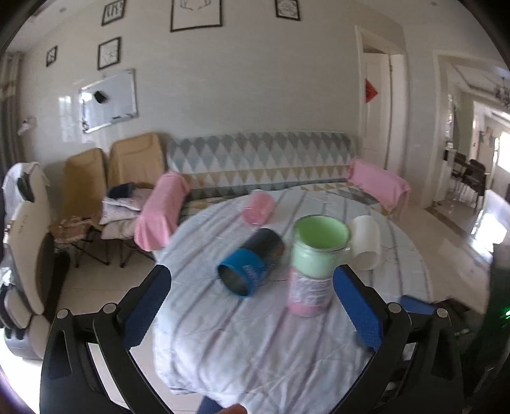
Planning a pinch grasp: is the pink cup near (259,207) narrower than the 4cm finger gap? nope
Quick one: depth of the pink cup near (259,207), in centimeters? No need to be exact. 44cm
